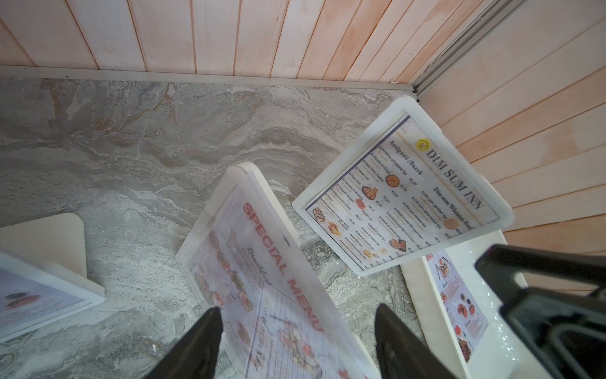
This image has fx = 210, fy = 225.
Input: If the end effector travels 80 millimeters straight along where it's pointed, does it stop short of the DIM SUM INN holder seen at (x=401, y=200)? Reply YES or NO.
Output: YES.
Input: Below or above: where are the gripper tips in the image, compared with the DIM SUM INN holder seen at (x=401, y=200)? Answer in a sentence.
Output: In the image, the gripper tips are below the DIM SUM INN holder seen at (x=401, y=200).
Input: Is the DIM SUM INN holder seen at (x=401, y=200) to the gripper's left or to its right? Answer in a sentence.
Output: The DIM SUM INN holder seen at (x=401, y=200) is positioned to the gripper's right.
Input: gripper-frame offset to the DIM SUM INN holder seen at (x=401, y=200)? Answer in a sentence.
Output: Measured from the fingertips in the end effector's frame, the DIM SUM INN holder seen at (x=401, y=200) lies 125 millimeters to the right, 35 millimeters down and 163 millimeters forward.
